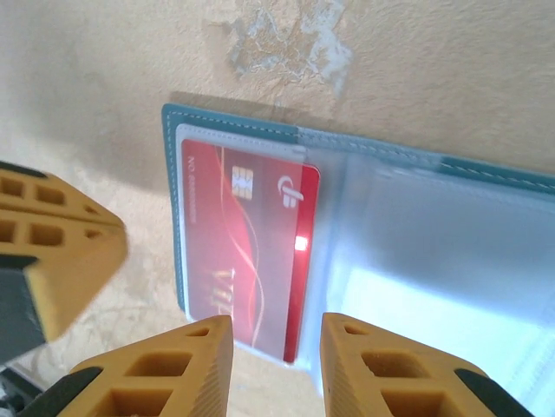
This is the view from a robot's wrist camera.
Depth of the spot at (70, 270) from the viewer? Answer in a sentence. -> The spot at (70, 270) is at a depth of 0.107 m.
Give me the range from the camera to the spot at (26, 399). Answer in a sentence. -> The camera sees the spot at (26, 399) at a depth of 0.373 m.
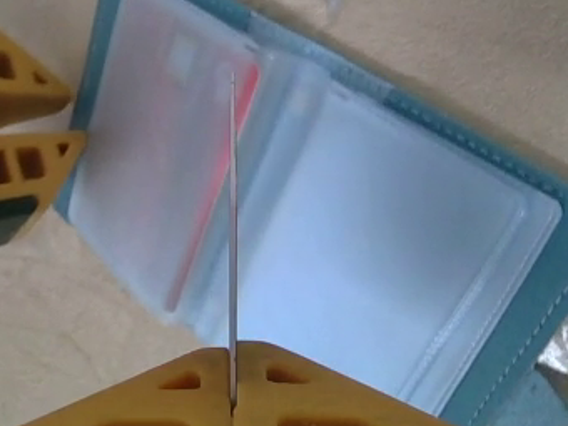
Depth of the spot at (552, 274) from the viewer? Answer in a sentence. -> The spot at (552, 274) is at a depth of 0.149 m.
Give me the range from the camera to the spot at (545, 206). Answer in a sentence. -> The camera sees the spot at (545, 206) at a depth of 0.146 m.
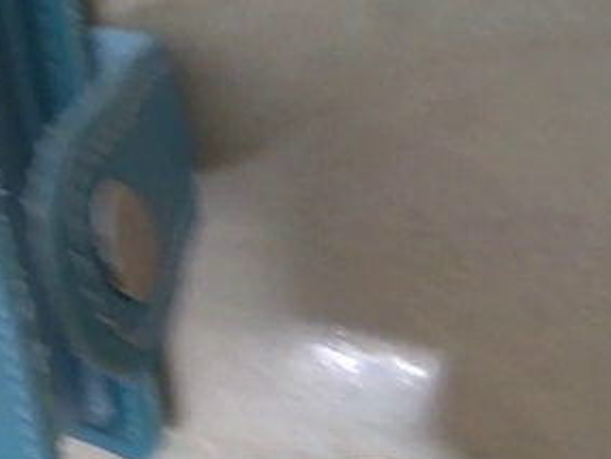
Depth of the spot at (292, 309) from the viewer? Answer in a sentence. -> The spot at (292, 309) is at a depth of 0.107 m.
Give me the range from the camera to the spot at (127, 80). Answer in a sentence. -> The camera sees the spot at (127, 80) at a depth of 0.093 m.
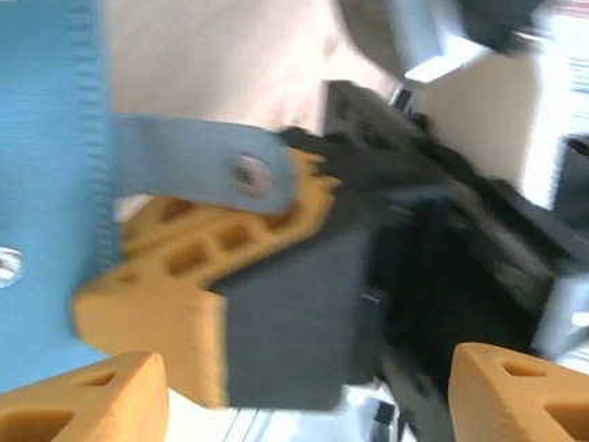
Depth of the spot at (120, 413) from the viewer? Answer in a sentence. -> The spot at (120, 413) is at a depth of 0.077 m.
Give me the range from the camera to the spot at (422, 405). Answer in a sentence. -> The camera sees the spot at (422, 405) at a depth of 0.135 m.
